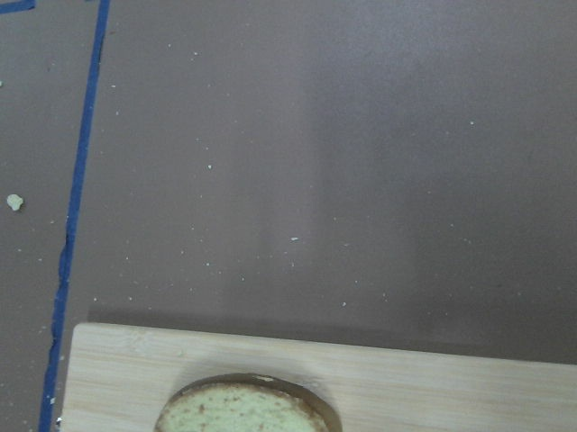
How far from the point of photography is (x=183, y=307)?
10.95 inches

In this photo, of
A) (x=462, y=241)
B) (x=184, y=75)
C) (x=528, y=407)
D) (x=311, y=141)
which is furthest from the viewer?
(x=184, y=75)

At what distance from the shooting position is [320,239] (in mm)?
265

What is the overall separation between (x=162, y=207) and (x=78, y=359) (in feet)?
0.372

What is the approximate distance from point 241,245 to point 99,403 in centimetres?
13.4

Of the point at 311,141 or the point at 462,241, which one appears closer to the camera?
the point at 462,241

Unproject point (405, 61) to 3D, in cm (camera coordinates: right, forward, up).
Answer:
(7.6, 27.1, 10.0)

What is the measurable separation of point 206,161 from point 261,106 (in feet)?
0.177

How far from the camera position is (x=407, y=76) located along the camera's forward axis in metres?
0.269

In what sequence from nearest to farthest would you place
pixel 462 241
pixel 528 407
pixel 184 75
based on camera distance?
1. pixel 528 407
2. pixel 462 241
3. pixel 184 75

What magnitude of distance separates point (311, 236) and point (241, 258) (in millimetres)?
49

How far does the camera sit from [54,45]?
346 millimetres

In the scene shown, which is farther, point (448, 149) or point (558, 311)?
point (448, 149)

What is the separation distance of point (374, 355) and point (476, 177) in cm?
12.1

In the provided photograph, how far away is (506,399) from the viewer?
0.210m

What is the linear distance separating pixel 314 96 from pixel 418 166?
8.5 centimetres

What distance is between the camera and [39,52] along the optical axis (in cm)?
34.9

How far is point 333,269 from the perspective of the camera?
25.9 centimetres

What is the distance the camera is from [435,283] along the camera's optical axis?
0.243m

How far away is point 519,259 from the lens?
235 millimetres

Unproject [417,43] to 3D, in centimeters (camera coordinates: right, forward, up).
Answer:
(8.4, 27.1, 11.2)

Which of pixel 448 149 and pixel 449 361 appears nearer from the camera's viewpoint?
pixel 449 361

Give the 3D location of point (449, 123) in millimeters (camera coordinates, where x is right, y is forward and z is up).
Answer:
(100, 258, 56)
